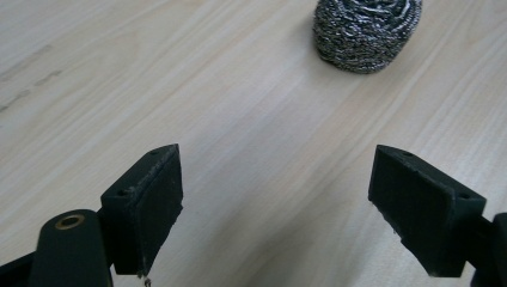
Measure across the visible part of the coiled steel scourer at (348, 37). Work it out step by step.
Actual size ≈ 5.2 cm
Opposite edges: (315, 37), (409, 37)
Size in pixels = 409 - 315 = 94 px
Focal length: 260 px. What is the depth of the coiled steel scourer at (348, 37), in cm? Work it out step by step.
Distance from the camera = focal length × actual size / size in pixels = 260 × 5.2 / 94 = 14.4 cm
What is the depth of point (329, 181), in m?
0.142
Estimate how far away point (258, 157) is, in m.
0.148
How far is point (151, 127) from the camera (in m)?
0.158
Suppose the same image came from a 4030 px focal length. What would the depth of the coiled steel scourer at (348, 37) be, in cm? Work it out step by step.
Distance from the camera = focal length × actual size / size in pixels = 4030 × 5.2 / 94 = 222.9 cm
